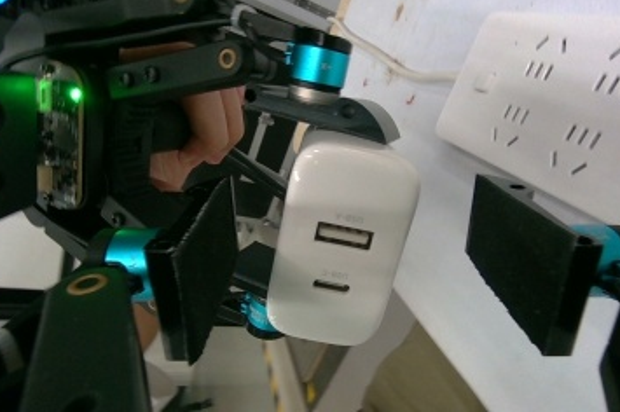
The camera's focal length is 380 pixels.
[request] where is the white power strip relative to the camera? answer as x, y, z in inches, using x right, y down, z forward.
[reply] (5.0, -1.9, 7.4)
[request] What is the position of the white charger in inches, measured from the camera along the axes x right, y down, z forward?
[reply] (0.4, -0.2, 4.2)
